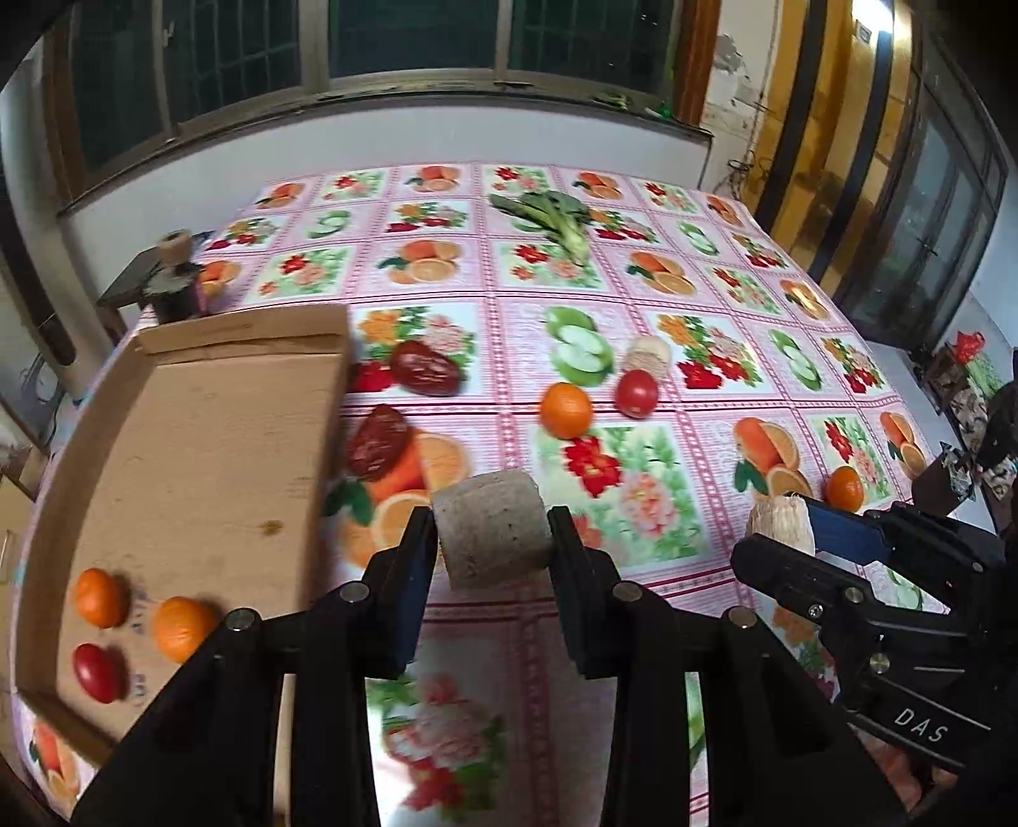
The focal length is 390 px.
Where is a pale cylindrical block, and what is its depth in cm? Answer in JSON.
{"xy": [489, 518], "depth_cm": 10.2}
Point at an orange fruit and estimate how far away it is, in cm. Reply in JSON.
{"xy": [567, 411], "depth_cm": 21.3}
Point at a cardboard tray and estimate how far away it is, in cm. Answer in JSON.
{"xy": [189, 478], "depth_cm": 18.6}
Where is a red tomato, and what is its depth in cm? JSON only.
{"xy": [637, 389], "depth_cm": 22.9}
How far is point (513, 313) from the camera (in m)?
0.30
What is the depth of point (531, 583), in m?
0.17
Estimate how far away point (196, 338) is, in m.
0.24
